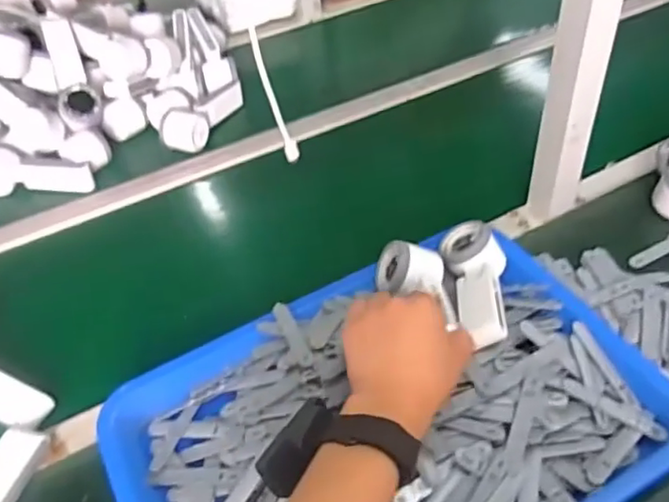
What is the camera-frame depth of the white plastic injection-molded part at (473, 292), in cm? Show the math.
Opposite edges: (463, 222), (497, 342)
True size across the view ~ 12.6 cm
Size in the image = sqrt((497 - 463)**2 + (342 - 222)**2) = 125 px
Focal length ~ 610 px
Depth = focal length * true size / size in the image = 610 * 12.6 / 125 = 61.5 cm
